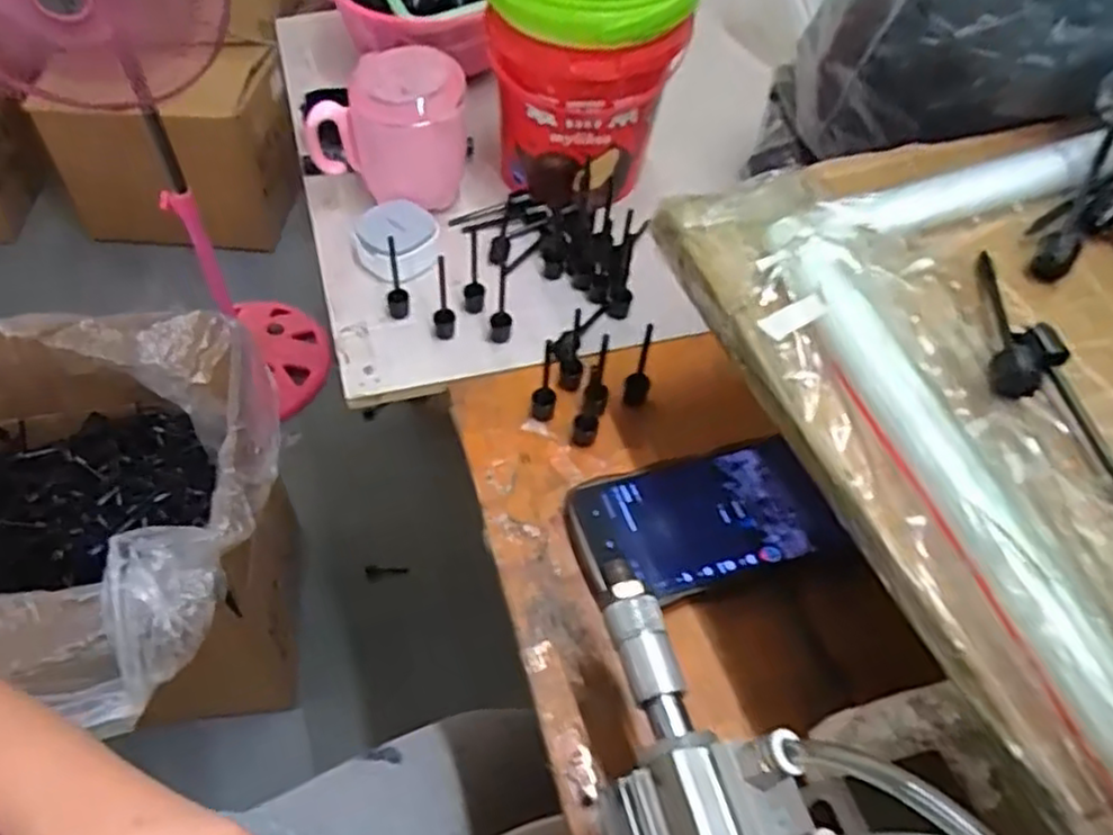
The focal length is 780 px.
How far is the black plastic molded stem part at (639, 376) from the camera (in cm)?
45.9
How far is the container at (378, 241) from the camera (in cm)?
54.8
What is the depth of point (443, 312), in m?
0.491
